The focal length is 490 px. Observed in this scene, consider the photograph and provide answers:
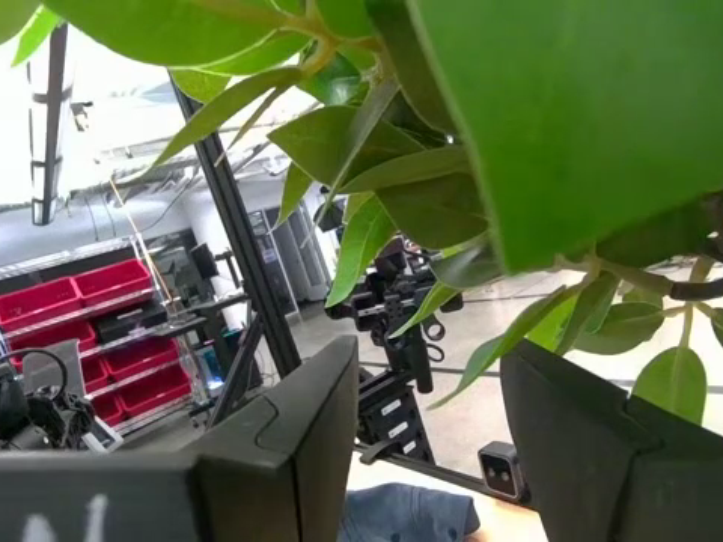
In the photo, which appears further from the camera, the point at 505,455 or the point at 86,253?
the point at 86,253

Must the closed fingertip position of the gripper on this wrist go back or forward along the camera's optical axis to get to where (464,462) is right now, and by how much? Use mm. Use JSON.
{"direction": "forward", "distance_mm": 1539}

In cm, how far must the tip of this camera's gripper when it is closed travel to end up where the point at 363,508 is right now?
46.7

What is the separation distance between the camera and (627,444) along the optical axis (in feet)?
0.191

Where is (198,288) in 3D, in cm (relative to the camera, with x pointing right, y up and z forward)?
(-135.6, -14.6, 414.0)

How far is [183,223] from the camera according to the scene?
162.98 inches

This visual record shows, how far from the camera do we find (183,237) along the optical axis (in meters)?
4.134

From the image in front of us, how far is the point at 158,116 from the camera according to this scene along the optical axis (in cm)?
377.9

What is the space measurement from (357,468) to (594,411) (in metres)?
0.698

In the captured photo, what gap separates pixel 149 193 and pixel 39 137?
833 mm

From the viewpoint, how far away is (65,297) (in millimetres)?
3980

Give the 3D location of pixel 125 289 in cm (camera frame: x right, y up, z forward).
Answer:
(-191.8, -15.6, 407.3)

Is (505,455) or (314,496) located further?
(505,455)

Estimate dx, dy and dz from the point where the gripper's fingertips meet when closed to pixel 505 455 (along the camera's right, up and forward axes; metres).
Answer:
(0.132, -0.170, 0.383)

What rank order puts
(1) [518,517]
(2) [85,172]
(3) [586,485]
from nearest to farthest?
(3) [586,485], (1) [518,517], (2) [85,172]

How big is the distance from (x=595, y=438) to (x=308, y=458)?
39mm

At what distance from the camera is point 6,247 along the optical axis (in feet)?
13.066

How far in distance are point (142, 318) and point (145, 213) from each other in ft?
2.840

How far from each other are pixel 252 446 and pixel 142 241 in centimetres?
439.6

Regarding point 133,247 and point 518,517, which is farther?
point 133,247

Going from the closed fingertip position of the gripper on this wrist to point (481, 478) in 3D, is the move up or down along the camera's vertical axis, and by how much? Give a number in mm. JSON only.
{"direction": "down", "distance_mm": 225}

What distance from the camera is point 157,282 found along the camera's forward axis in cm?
409.1

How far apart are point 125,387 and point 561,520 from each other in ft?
14.431

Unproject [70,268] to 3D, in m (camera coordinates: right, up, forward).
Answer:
(-2.352, 0.016, 4.052)

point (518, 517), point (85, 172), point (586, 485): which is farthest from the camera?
point (85, 172)

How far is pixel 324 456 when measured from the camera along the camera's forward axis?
73 millimetres

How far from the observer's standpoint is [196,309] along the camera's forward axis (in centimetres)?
413.2
